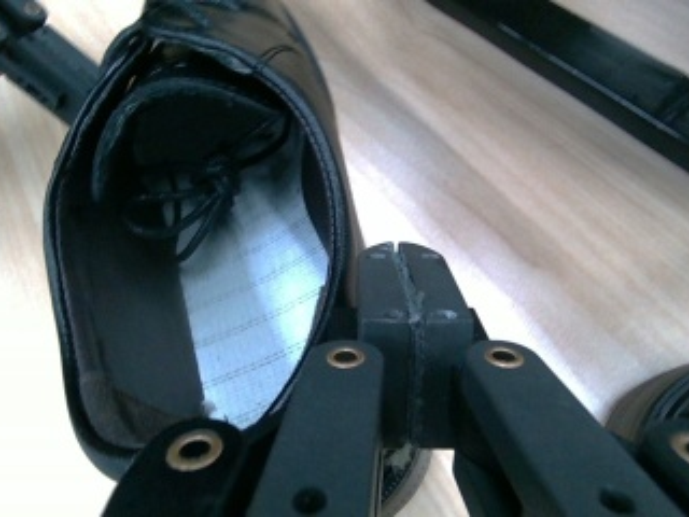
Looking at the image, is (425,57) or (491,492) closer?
(491,492)

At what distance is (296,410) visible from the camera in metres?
0.061

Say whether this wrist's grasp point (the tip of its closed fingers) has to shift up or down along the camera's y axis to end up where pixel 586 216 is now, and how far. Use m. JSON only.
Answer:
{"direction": "up", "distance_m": 0.023}

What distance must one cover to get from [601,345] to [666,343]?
0.021 m

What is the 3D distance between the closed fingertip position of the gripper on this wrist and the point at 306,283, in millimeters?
92

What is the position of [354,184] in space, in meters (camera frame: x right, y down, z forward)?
(0.005, -0.034, 0.215)

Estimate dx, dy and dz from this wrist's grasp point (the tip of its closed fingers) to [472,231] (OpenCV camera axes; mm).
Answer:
(41, -18, 80)

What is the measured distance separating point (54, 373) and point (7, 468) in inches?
1.59

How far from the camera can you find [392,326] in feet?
0.263

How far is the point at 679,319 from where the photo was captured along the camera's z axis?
6.30 inches

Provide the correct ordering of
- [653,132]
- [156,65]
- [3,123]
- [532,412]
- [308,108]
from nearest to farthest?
1. [532,412]
2. [308,108]
3. [156,65]
4. [653,132]
5. [3,123]

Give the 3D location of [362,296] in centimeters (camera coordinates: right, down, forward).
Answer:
(0.4, 0.7, 8.9)

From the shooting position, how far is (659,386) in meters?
0.143

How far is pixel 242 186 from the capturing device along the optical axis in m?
0.221

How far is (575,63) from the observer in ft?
0.662

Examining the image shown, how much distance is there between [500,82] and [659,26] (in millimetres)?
77

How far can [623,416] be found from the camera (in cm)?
14.6

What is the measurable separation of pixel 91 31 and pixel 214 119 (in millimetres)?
190

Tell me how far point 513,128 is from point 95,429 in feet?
0.633

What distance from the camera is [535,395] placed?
6.3cm

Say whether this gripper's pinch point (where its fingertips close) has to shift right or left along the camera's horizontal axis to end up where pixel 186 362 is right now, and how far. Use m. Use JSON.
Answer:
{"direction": "left", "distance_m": 0.073}

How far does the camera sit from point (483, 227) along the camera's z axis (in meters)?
0.192

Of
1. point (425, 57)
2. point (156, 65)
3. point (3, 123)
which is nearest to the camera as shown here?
point (156, 65)

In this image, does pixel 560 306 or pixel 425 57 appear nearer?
pixel 560 306

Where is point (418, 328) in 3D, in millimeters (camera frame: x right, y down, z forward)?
(13, 12, 80)

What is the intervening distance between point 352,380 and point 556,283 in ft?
0.441

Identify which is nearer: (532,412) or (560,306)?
(532,412)
